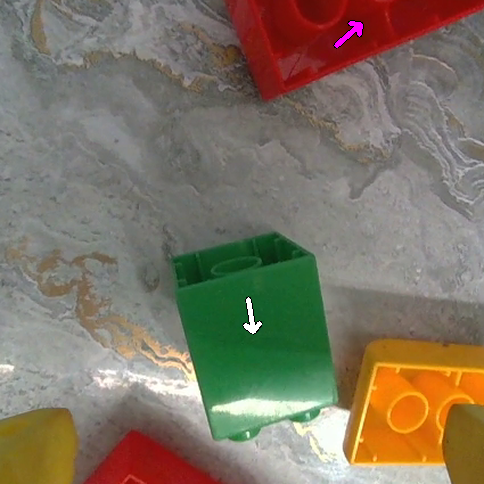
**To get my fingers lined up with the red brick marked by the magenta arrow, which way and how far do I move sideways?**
right: 23 millimetres

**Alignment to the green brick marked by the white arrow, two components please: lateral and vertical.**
left: 1 millimetre; up: 16 millimetres

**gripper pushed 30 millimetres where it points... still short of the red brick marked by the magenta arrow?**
yes

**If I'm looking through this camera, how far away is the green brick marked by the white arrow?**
approx. 98 millimetres

